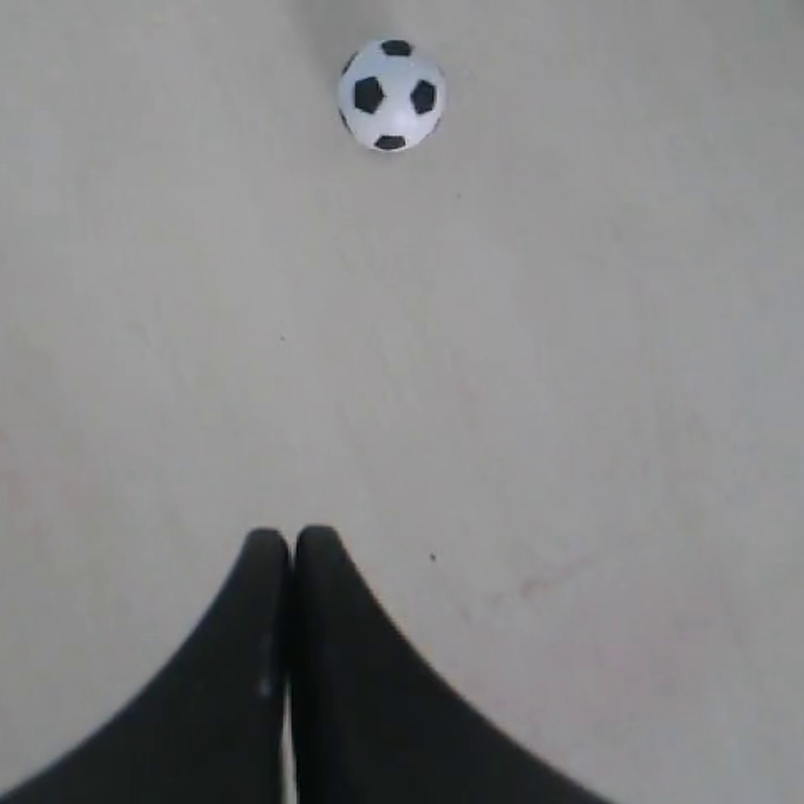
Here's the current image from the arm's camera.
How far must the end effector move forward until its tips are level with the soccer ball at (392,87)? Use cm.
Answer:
~16.8 centimetres
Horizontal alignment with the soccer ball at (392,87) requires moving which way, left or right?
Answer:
right
